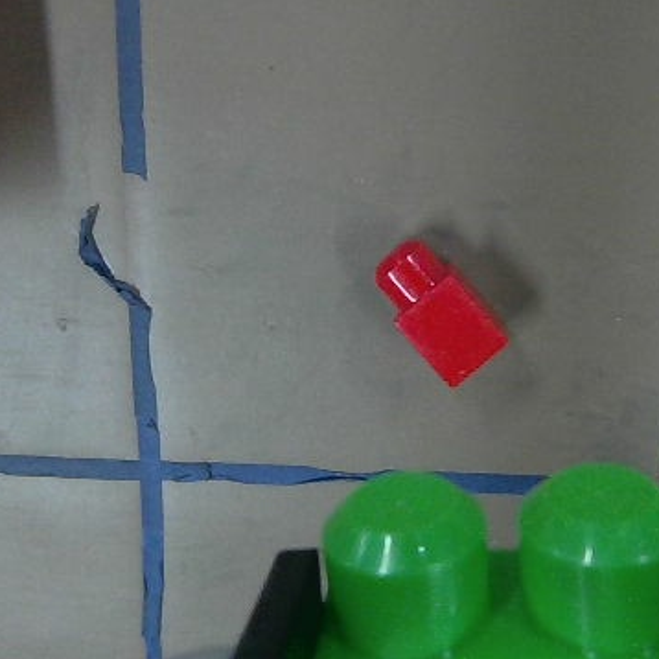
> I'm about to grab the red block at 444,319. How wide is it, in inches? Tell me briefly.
The physical width of the red block at 444,319 comes out to 1.3 inches.
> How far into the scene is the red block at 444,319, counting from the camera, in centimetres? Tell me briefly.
The red block at 444,319 appears at a camera distance of 34.3 centimetres.
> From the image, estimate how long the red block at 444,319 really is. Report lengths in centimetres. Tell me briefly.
Judging from the image, the red block at 444,319 is about 5.8 centimetres long.
